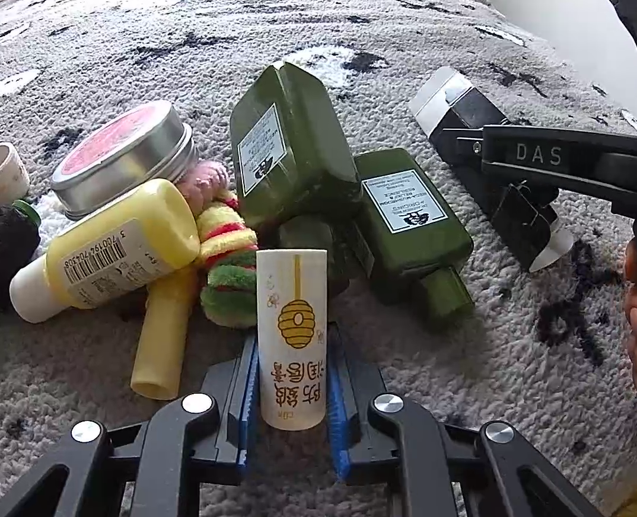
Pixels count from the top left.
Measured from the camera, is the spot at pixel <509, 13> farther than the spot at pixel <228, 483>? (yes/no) yes
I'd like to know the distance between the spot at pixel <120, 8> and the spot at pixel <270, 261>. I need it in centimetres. 46.4 cm
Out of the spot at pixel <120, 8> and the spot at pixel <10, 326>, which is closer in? the spot at pixel <10, 326>
